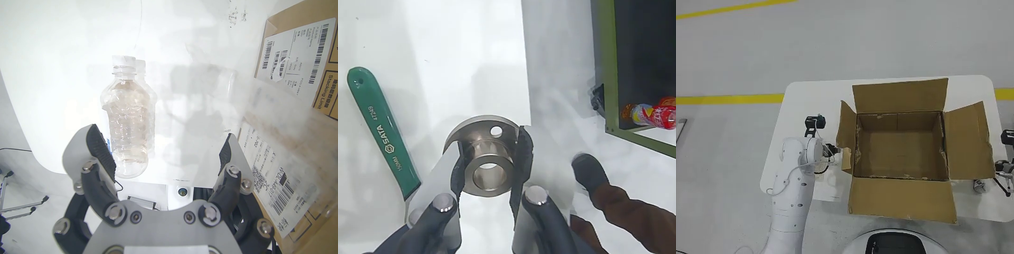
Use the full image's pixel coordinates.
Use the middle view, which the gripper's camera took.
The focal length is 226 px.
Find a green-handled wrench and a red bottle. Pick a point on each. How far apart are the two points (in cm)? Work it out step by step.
Green-handled wrench: pixel (384, 134), depth ≈ 18.3 cm
Red bottle: pixel (662, 113), depth ≈ 57.4 cm
Gap in the image plane ≈ 55.2 cm
Depth gap = 57.4 − 18.3 = 39.1 cm
Straight-line distance = √(gap in the image plane² + depth gap²) = √(55.2² + 39.1²) = 67.6 cm
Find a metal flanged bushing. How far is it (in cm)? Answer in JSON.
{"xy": [486, 173], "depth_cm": 13.6}
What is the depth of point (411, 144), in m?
0.195
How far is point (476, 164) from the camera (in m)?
0.124
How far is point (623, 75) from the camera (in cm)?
66.2
